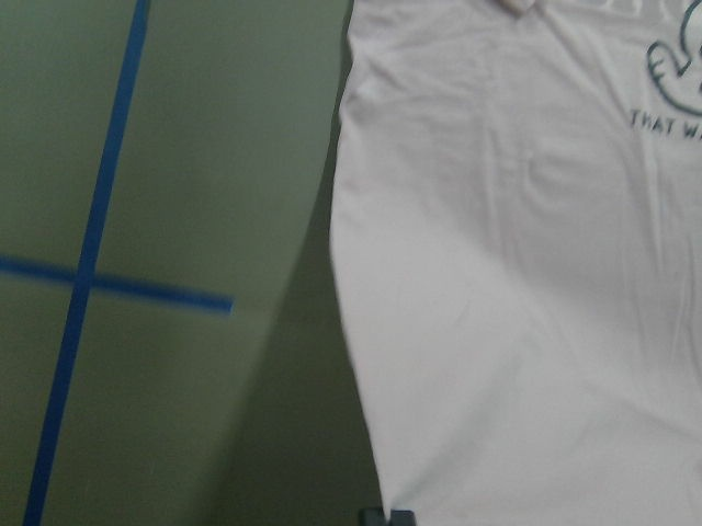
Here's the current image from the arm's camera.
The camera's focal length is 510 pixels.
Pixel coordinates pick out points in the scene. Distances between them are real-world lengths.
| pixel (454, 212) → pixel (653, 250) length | 14 centimeters. |
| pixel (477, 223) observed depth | 34 centimeters. |
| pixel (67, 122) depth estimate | 32 centimeters. |
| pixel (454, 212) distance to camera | 34 centimeters. |
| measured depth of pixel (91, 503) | 31 centimeters. |
